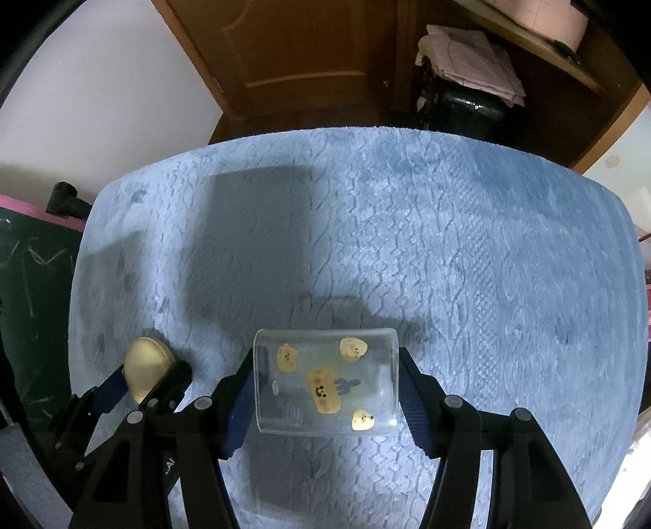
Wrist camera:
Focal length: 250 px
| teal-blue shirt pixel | not in frame |
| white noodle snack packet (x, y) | no white noodle snack packet visible |
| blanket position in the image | (448, 244) |
